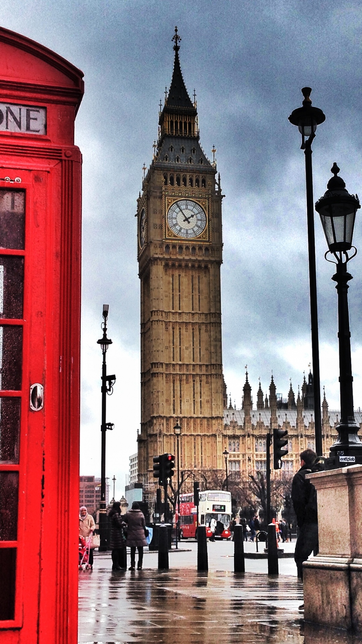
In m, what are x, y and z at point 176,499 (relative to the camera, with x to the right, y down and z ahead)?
(-0.32, 13.41, 62.62)

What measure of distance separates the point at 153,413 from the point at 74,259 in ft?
250

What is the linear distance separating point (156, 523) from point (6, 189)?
97.7 ft

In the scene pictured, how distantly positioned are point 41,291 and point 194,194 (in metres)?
77.5

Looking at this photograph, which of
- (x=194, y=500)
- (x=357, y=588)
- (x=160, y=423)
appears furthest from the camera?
(x=160, y=423)

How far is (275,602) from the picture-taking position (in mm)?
8414

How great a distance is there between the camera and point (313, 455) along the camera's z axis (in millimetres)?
8328

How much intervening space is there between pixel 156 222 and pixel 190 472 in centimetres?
2381

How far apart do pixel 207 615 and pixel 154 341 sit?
72.6 meters

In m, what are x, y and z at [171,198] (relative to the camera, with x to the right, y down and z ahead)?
(-0.88, -11.77, 78.94)

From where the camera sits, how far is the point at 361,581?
5719 millimetres

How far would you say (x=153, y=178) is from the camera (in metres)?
79.9

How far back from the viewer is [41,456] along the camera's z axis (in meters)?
2.92

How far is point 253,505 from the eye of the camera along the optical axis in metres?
69.1

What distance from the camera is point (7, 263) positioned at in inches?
119

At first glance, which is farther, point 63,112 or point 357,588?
point 357,588

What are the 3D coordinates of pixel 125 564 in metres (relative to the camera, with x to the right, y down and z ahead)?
(-1.05, 4.55, 15.61)

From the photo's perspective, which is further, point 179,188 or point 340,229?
point 179,188

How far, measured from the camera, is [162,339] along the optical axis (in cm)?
7988

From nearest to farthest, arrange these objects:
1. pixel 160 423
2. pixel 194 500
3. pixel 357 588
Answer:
pixel 357 588 < pixel 194 500 < pixel 160 423

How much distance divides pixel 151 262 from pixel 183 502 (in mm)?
32446

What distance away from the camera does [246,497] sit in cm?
7406

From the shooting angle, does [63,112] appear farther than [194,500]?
No
